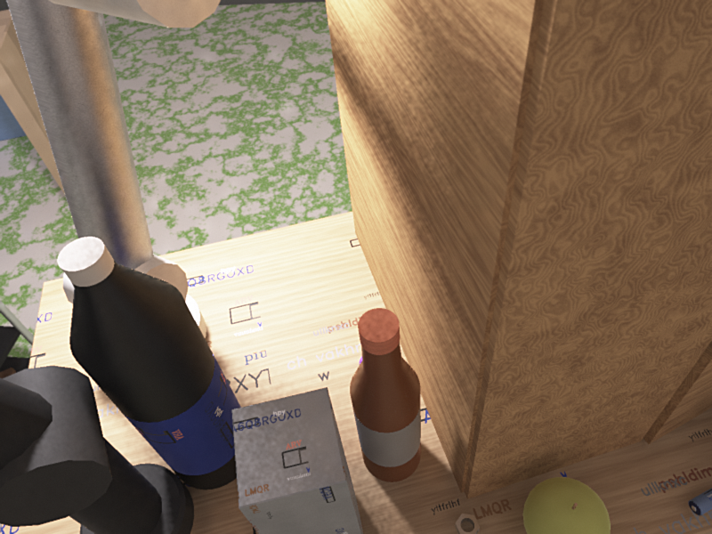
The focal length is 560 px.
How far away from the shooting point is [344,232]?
793 mm

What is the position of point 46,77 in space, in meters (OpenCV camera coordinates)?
(-0.248, -0.152, 0.451)

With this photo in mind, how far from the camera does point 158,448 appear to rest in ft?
1.64

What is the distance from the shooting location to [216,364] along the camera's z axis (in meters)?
0.49

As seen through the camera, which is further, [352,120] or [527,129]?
[352,120]

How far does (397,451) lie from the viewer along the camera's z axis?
50.5 cm

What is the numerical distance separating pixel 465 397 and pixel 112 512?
300mm

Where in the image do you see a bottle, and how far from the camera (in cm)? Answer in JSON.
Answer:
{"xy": [386, 400], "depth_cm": 44.5}

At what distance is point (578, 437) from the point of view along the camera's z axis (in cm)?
50.3

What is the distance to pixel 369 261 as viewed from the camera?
72.7 centimetres

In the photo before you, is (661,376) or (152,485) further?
(152,485)

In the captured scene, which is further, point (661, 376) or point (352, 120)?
point (352, 120)

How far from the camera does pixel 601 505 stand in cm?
47.6

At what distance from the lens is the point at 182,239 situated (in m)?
1.95

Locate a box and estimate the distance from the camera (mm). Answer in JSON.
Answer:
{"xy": [294, 467], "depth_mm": 359}

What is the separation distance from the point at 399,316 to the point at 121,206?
305 millimetres

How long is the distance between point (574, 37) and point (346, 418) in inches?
19.22

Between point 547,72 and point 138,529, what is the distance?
496mm

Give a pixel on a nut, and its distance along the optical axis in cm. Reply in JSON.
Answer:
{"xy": [469, 519], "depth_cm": 52.4}

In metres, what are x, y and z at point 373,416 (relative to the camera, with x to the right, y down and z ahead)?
(0.014, 0.121, 0.456)
